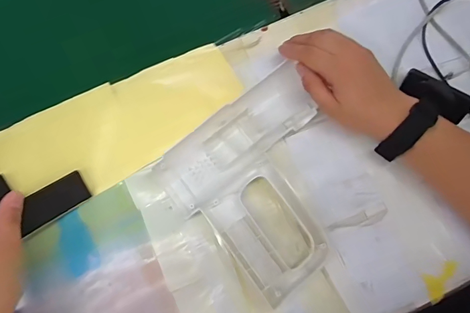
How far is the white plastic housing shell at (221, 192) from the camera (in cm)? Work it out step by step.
Endpoints: (205, 121), (321, 265)
Real span ≈ 18.9 cm
Span in the image = √((321 − 205)² + (265 − 121)²) = 185 px
Focal length ≈ 380 px
Depth = focal length × real span ÷ span in the image = 380 × 18.9 ÷ 185 = 38.8 cm
